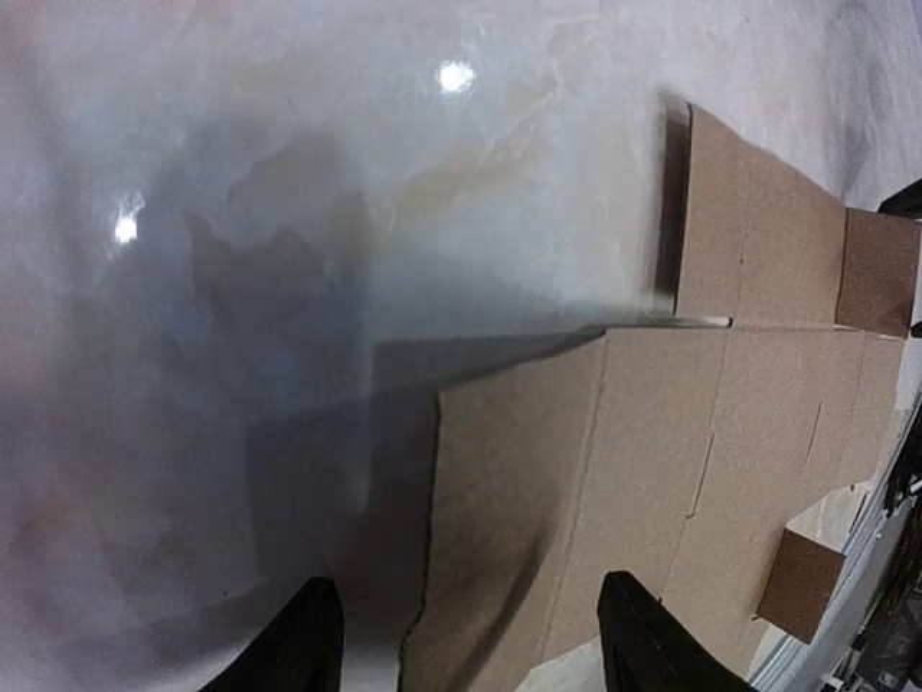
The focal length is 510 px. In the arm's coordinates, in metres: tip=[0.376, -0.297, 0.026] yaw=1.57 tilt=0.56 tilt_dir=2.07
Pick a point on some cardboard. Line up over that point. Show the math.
Cardboard: pixel (651, 453)
Spot straight below the gripper: (436, 563)
Error right in the picture: about 0.068 m
Error up in the picture: about 0.011 m
Picture right, in the arm's axes = (cos(yaw), sin(yaw)) = (cos(1.57), sin(1.57)) = (0.001, 1.000)
Picture up, in the arm's axes = (-sin(yaw), cos(yaw)) = (-1.000, 0.001)
Move = error right * picture right + error up * picture up = 0.068 * (0.001, 1.000) + 0.011 * (-1.000, 0.001) = (-0.011, 0.068) m
New position = tip + move = (0.376, -0.297) + (-0.011, 0.068) = (0.365, -0.229) m
Distance to move = sqrt((-0.011)^2 + 0.068^2) = 0.069 m
Lined up before moving (within 0.02 m)? 0.069 >= 0.02, so no
